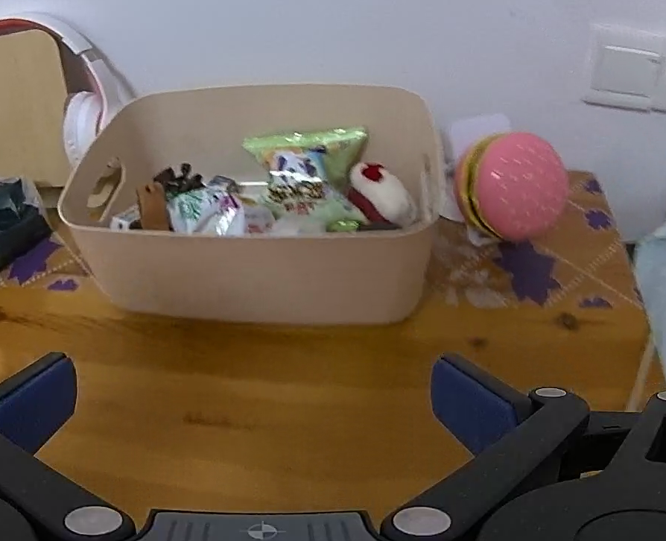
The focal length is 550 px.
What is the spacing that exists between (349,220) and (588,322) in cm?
22.9

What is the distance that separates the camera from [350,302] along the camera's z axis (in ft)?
1.42

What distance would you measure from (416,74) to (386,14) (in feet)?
0.23

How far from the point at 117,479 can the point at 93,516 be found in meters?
0.38

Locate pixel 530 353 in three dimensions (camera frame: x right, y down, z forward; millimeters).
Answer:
(164, 68, 453)

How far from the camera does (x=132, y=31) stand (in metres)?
0.51

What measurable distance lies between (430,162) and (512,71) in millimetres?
169

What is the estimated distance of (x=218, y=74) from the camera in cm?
54.8

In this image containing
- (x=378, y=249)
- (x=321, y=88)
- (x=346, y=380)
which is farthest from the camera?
(x=321, y=88)

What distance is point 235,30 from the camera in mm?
515

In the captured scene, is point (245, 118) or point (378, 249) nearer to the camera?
point (378, 249)

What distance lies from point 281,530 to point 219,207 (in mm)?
387

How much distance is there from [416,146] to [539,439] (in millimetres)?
443

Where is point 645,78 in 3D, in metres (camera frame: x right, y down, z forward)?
(0.341, -0.200, 0.527)

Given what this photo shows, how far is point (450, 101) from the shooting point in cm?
56.4

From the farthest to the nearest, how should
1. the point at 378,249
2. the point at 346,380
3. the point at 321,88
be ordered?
the point at 321,88, the point at 346,380, the point at 378,249

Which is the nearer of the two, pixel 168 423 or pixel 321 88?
pixel 168 423

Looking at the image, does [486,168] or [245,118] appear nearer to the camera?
[486,168]

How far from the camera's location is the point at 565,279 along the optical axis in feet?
1.67

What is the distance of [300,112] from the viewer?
529 millimetres

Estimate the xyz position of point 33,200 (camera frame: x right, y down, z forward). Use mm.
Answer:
(-314, -75, 546)

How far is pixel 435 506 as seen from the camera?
0.07m

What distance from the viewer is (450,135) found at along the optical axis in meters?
0.51
